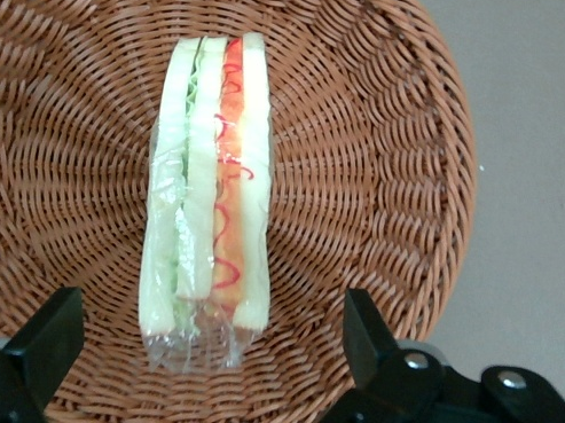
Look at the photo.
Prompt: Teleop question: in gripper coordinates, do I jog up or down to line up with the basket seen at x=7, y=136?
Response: Up

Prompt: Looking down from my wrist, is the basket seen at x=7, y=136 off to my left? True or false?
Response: True

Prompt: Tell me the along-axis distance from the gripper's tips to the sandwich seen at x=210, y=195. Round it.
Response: Around 2 cm

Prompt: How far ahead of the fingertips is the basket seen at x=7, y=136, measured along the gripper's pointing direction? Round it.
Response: Around 10 cm

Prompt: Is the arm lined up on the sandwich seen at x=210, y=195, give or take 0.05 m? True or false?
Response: True

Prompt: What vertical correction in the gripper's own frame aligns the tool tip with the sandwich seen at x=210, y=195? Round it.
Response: 3 cm up

